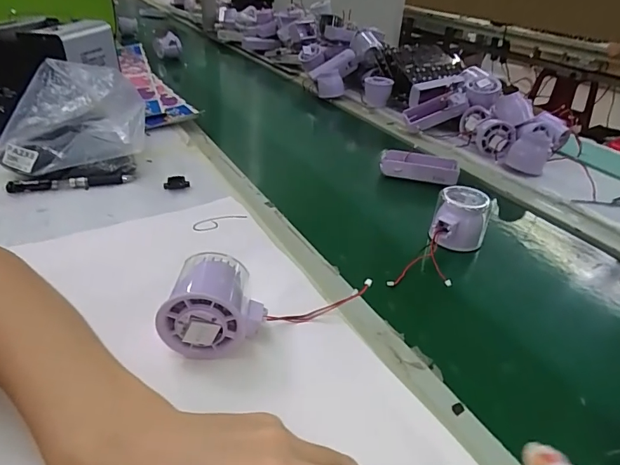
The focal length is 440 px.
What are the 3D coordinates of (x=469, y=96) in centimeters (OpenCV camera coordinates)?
(26.9, -23.0, 72.6)

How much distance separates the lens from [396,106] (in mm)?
840

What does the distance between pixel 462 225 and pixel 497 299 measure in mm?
87

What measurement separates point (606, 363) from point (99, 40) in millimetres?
754

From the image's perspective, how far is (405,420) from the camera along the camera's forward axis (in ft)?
0.911

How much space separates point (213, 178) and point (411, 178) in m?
0.270

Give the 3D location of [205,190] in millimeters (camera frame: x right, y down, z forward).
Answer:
(-125, -50, 527)

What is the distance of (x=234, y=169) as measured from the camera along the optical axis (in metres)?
0.593

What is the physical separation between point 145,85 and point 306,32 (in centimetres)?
46.2

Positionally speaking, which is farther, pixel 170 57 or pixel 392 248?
pixel 170 57

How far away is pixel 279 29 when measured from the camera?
121.7cm

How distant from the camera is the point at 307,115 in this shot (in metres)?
1.021

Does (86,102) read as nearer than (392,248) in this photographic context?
Yes

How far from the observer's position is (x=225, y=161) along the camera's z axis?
0.621m

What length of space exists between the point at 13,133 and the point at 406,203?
1.672 ft

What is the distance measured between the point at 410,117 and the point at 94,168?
0.501 metres

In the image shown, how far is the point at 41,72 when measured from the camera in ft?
1.723

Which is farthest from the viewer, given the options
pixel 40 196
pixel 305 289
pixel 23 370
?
pixel 40 196

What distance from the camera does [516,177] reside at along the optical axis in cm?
61.7

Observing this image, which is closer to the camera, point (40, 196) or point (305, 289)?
point (305, 289)

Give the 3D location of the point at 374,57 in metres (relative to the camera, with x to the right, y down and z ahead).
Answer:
(0.135, -0.366, 0.902)

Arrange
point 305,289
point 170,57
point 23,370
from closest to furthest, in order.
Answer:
point 23,370 < point 305,289 < point 170,57
